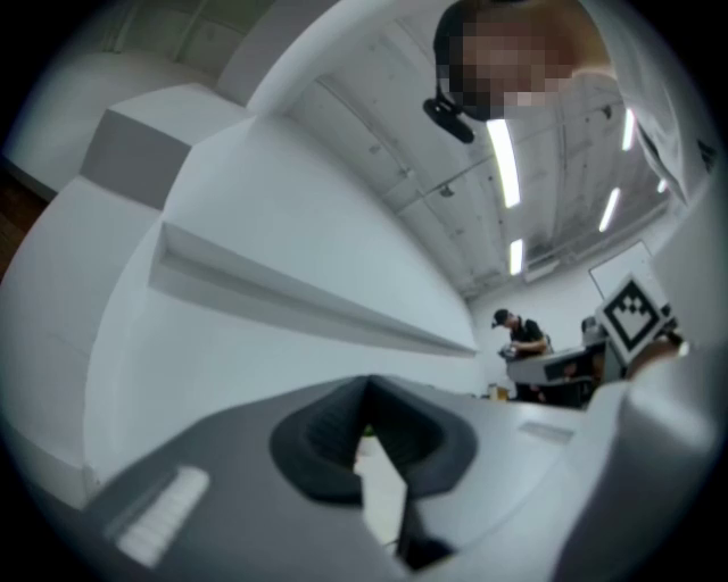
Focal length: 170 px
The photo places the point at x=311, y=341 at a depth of 722mm.
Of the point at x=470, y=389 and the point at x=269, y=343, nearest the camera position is the point at x=269, y=343.
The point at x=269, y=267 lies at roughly 535mm from the camera.
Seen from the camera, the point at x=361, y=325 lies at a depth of 1014mm.
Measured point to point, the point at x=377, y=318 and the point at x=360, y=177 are 1587mm apart.
